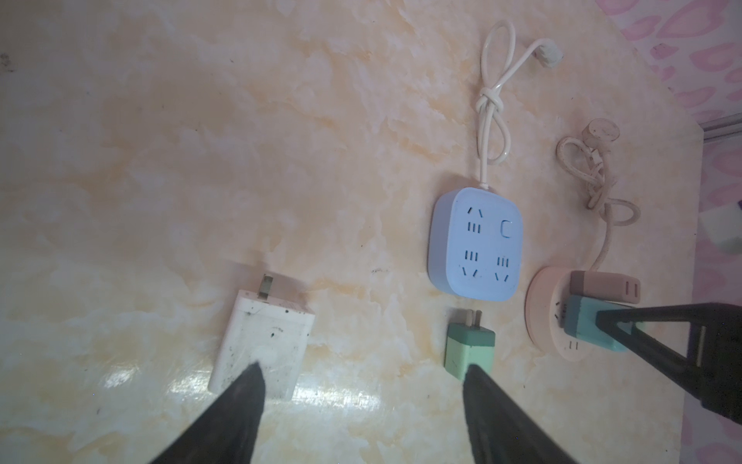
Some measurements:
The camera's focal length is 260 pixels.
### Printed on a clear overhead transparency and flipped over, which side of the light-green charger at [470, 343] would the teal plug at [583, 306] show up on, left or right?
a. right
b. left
b

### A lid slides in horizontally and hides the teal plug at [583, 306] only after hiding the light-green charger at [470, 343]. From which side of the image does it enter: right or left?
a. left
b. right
a

